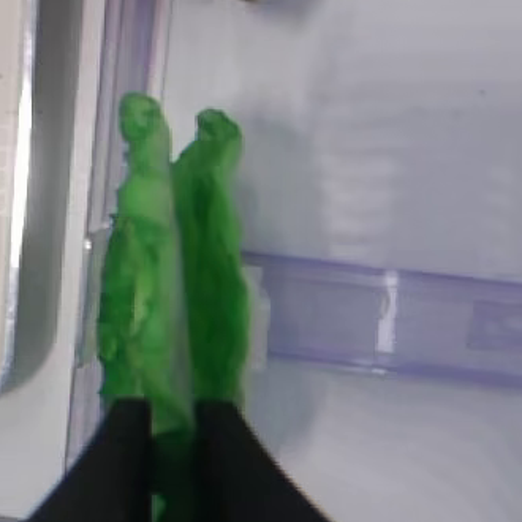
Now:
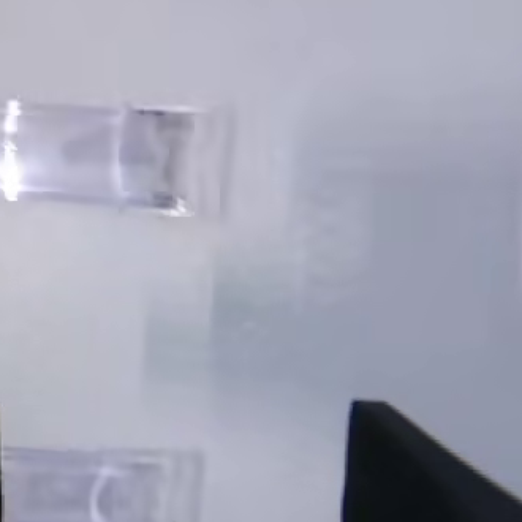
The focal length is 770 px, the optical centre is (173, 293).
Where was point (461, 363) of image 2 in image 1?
out of view
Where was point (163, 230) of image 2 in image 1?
out of view
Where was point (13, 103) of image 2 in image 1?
out of view
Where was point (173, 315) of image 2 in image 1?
out of view
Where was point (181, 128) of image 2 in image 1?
out of view
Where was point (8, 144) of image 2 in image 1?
out of view
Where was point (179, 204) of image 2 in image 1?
out of view
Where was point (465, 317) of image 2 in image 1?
out of view
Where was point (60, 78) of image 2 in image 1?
out of view
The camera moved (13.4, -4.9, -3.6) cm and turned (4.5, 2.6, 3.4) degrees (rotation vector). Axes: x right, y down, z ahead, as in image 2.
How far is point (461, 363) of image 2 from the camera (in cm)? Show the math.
In image 1: out of view, so can't triangulate
Depth ≈ 27.1 cm
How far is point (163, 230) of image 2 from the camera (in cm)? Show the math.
In image 1: out of view, so can't triangulate
Depth ≈ 26.9 cm
